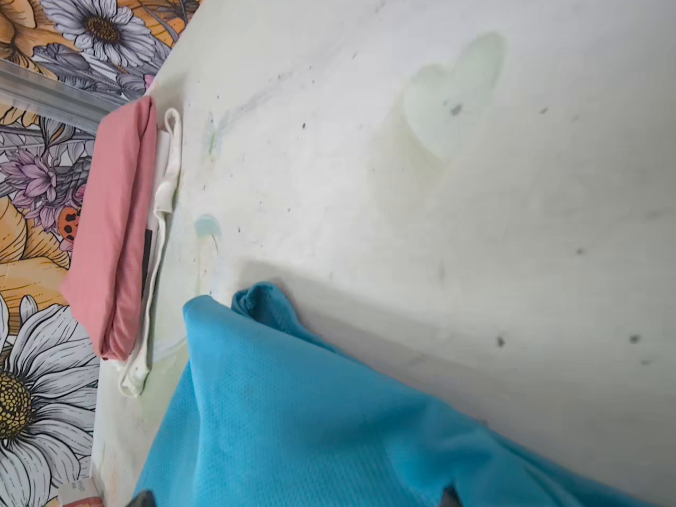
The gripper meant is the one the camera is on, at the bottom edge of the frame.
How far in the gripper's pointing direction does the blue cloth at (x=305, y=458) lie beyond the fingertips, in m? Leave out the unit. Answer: 0.027
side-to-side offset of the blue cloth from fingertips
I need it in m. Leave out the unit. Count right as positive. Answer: 0.002
